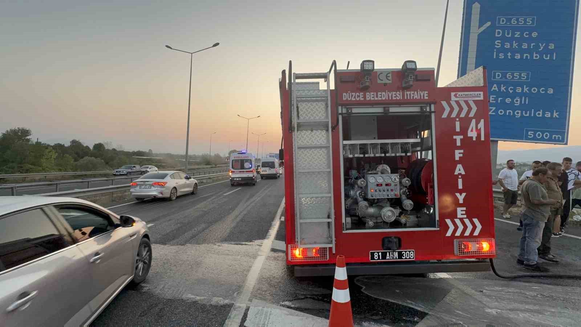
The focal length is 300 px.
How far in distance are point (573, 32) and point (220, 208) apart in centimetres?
1309

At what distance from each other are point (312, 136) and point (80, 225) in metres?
2.63

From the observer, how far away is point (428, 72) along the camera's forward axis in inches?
145

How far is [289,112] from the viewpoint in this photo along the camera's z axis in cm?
353

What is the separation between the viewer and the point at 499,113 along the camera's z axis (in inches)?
391

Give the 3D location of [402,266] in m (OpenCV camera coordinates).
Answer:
(1.30, 1.19, 3.53)

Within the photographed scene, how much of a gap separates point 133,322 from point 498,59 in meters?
12.0

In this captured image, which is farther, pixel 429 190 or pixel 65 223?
pixel 429 190

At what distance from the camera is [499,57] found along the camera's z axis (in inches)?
391

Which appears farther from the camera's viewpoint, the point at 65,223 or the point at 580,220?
the point at 580,220

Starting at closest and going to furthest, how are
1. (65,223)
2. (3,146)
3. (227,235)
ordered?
(65,223) → (227,235) → (3,146)

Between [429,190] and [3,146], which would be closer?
[429,190]

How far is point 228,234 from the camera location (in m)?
7.25

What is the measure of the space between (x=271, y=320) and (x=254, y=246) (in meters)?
3.15

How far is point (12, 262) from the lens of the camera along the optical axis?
214 cm

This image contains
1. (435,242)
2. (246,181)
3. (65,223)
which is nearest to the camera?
(65,223)

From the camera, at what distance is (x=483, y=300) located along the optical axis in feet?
12.1

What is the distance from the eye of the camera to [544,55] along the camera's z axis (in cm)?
964

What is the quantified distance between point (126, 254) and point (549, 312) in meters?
4.90

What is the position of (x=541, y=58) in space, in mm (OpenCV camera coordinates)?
(7993, -3346, 9656)

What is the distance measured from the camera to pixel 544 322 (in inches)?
124

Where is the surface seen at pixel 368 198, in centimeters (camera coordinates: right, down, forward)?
(106, 49, 416)

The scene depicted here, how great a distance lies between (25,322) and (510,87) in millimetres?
12313
